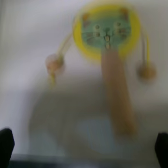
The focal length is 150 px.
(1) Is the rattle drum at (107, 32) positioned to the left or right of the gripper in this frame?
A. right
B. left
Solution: A.
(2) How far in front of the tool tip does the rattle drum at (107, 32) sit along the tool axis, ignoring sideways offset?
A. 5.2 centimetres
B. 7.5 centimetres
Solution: A.
